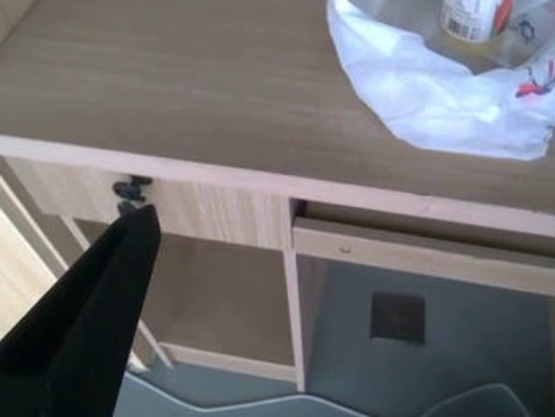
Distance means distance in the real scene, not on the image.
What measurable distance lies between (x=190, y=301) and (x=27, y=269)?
360 millimetres

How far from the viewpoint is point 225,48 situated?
550mm

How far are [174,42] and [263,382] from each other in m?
0.731

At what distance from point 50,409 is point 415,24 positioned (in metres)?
0.537

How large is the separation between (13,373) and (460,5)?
1.699 feet

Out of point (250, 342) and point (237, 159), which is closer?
point (237, 159)

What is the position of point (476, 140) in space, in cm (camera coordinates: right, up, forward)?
(16.4, 5.5, 42.8)

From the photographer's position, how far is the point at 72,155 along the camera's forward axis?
48.5 centimetres

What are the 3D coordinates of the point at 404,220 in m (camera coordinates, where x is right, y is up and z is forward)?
(0.130, -0.013, 0.526)

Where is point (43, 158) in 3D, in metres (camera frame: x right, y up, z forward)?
(-0.211, 0.044, 0.497)

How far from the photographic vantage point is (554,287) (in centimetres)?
51.4

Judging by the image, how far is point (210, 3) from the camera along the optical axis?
597mm

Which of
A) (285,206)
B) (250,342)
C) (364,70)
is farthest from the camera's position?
(250,342)

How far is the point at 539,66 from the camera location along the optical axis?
423 millimetres

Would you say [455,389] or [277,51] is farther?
[455,389]

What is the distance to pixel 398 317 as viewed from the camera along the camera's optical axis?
1129 mm

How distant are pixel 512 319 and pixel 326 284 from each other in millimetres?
415

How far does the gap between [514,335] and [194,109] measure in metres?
0.910

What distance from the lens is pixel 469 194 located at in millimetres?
424

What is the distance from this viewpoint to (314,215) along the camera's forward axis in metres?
0.547

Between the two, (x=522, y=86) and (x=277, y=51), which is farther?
(x=277, y=51)

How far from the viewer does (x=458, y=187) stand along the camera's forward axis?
43.1cm

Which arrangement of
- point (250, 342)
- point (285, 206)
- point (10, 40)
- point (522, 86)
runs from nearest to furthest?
point (522, 86) → point (285, 206) → point (10, 40) → point (250, 342)
